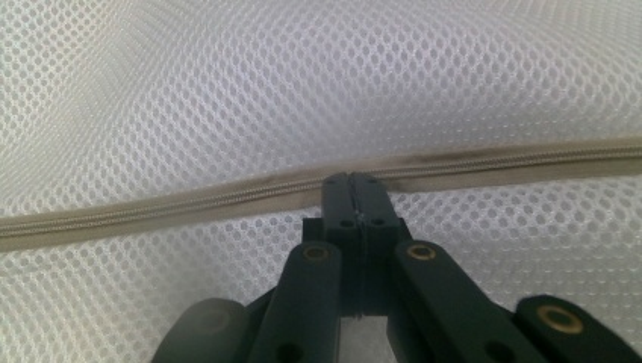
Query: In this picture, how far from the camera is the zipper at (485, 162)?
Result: approximately 4.6 in
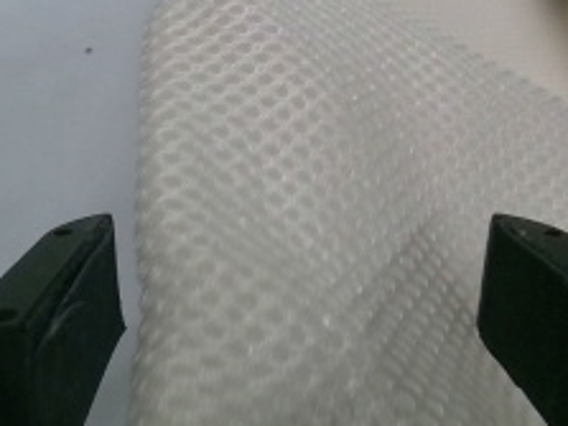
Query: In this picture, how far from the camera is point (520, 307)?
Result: approximately 3.7 in
